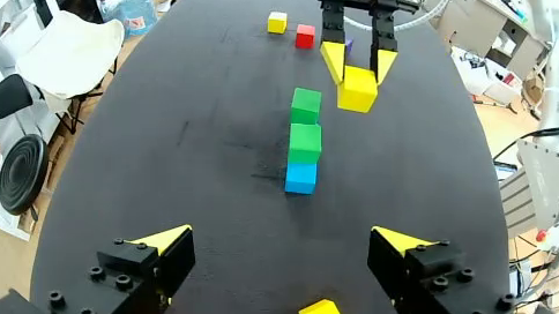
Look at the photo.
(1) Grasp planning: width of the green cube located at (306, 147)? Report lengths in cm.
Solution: 2.9 centimeters.
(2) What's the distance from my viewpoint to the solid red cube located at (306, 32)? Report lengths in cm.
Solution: 38.5 centimeters.
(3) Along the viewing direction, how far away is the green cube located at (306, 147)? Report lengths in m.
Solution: 0.232 meters.
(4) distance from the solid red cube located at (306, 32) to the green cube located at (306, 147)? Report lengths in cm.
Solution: 24.6 centimeters.
